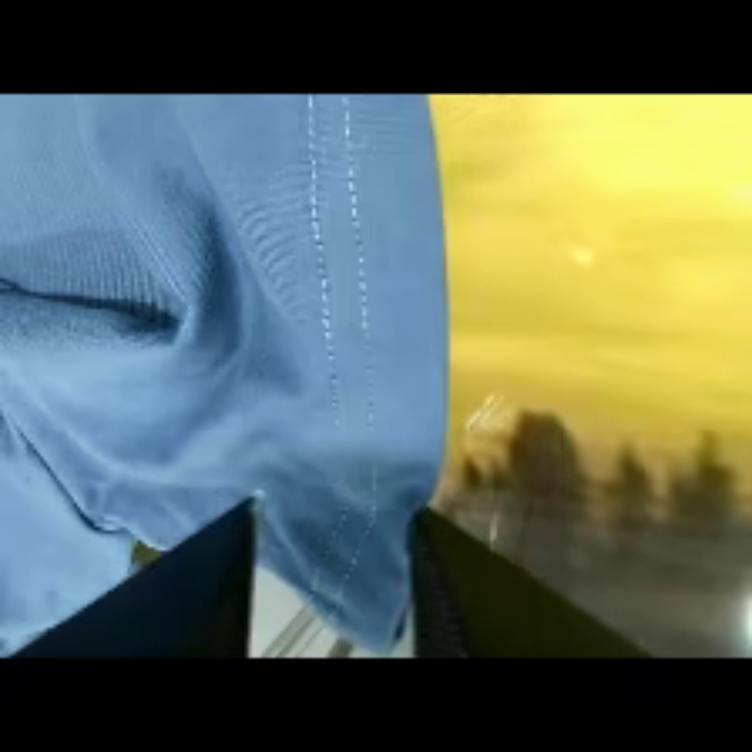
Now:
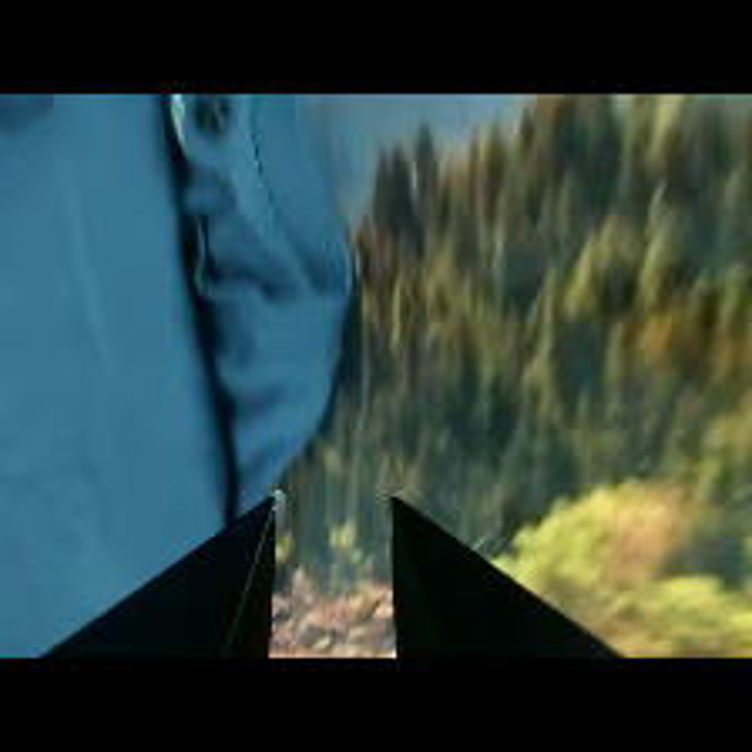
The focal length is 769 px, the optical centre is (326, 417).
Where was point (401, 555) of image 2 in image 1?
on the gripper
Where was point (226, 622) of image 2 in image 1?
on the gripper
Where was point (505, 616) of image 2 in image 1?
on the gripper
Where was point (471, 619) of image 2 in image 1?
on the gripper
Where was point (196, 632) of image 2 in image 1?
on the gripper
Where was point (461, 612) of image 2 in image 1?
on the gripper
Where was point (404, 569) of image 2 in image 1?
on the gripper
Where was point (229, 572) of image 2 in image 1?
on the gripper
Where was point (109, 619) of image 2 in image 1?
on the gripper
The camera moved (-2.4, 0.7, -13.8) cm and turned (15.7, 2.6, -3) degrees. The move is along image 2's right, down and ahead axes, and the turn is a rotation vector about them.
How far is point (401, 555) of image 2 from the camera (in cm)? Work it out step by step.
In image 1: it moves with the camera, so can't triangulate
Depth ≈ 17.7 cm
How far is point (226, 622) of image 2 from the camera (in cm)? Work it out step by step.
In image 1: it moves with the camera, so can't triangulate
Depth ≈ 14.0 cm
